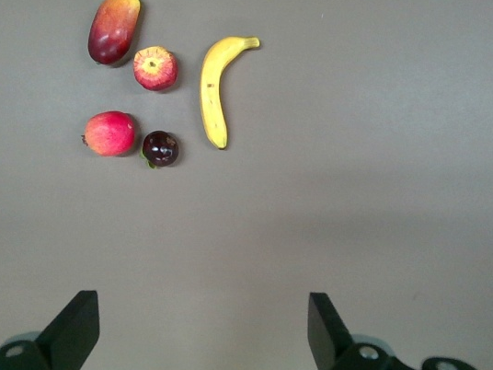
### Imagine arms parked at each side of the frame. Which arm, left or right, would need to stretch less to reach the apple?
left

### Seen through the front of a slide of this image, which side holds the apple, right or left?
left

